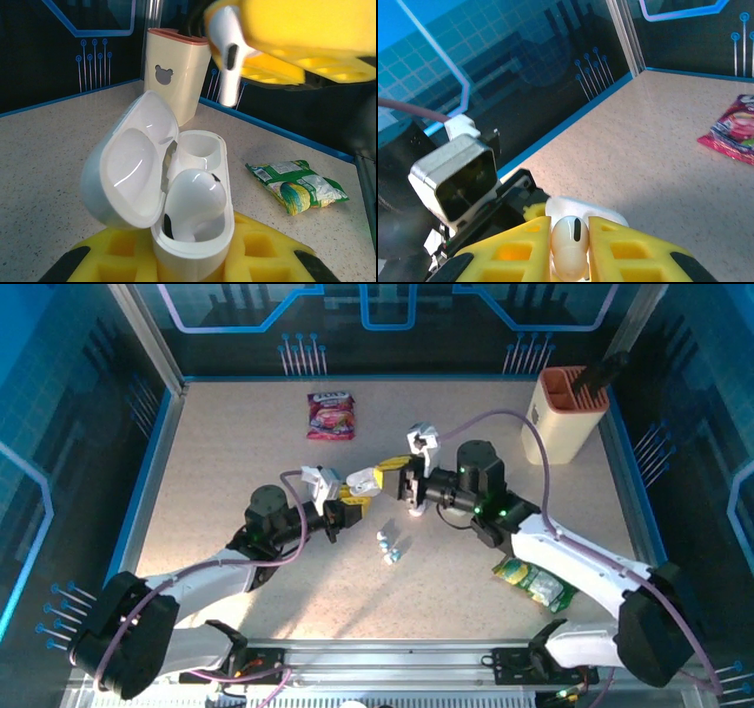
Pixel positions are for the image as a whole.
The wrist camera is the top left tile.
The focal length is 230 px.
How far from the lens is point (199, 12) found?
1.601 ft

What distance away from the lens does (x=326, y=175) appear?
0.52 metres

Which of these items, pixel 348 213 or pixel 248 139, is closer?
pixel 348 213

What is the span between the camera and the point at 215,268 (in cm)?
6.3

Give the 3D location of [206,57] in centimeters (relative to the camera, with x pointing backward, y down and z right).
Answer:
(-52.2, -19.1, 4.1)

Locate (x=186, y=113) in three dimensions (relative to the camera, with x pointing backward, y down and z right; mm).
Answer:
(-572, -67, -5)

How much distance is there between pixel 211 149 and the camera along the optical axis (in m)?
0.10

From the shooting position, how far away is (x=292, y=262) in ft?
0.21

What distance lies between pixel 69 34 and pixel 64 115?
8.25 inches

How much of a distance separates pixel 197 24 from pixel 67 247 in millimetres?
489

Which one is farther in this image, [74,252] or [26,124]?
[26,124]

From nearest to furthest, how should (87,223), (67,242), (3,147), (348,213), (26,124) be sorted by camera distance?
1. (67,242)
2. (87,223)
3. (3,147)
4. (348,213)
5. (26,124)

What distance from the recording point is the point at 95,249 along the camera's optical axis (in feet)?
0.23

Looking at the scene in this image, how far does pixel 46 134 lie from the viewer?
44.5 centimetres

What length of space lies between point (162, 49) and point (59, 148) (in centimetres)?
28.5

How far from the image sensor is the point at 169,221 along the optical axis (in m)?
0.07

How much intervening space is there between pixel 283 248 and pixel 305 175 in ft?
1.38
